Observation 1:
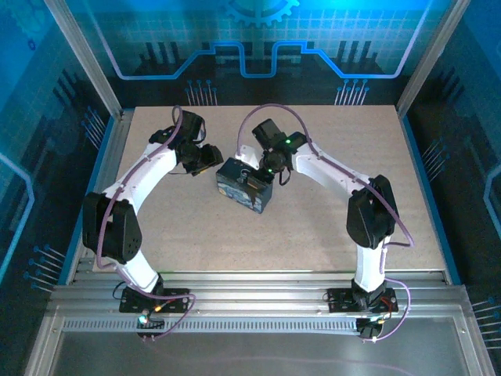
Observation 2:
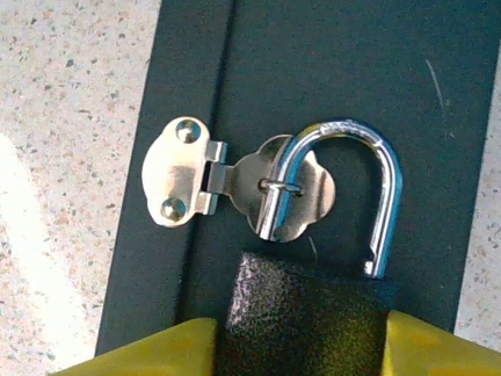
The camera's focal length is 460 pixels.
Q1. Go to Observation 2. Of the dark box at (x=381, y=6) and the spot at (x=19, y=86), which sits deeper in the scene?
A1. The spot at (x=19, y=86)

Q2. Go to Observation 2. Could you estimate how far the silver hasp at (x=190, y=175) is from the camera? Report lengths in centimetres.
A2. 9.5 cm

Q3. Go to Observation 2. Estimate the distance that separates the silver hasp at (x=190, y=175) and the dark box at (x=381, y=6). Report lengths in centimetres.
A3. 5.6 cm

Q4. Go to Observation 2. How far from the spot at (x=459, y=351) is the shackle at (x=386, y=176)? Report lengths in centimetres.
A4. 3.8 cm

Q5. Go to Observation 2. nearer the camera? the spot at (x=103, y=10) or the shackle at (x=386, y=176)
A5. The shackle at (x=386, y=176)

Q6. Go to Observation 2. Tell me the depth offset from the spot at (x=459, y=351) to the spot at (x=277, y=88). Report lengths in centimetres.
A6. 2.5 cm

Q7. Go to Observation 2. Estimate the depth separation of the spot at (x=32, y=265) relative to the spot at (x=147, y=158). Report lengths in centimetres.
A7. 13.5 cm

